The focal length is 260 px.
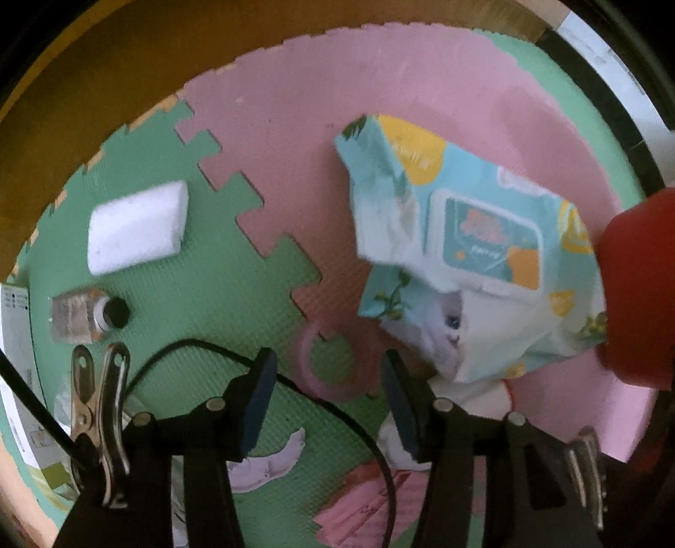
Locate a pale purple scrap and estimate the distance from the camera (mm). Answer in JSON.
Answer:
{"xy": [270, 460], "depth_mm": 128}

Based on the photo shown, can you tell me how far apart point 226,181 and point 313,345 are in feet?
0.39

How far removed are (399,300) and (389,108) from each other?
0.534ft

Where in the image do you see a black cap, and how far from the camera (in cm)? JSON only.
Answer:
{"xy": [117, 313], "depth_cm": 12.5}

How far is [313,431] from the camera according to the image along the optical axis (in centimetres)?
13.3

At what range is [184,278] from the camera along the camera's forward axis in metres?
0.14

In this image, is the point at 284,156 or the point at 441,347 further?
the point at 284,156

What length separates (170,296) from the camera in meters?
0.14

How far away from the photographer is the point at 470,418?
0.07 meters

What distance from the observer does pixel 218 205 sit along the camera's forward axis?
148 millimetres

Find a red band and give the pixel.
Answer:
[365, 360]

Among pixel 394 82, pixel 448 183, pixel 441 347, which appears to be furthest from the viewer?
pixel 394 82

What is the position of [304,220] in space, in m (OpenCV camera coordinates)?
(-0.013, -0.040, 0.150)

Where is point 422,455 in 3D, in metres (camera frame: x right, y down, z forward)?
(0.029, 0.051, 0.062)

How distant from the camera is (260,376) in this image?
90mm

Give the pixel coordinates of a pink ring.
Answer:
[310, 367]

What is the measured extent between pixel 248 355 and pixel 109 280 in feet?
0.39

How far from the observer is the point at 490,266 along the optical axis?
0.14m

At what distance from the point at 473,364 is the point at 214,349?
14.4cm

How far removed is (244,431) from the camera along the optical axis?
68 mm

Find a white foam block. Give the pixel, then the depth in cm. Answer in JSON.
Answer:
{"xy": [137, 228], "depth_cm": 12.2}

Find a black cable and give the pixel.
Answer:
(203, 344)

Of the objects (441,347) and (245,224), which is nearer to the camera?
(441,347)
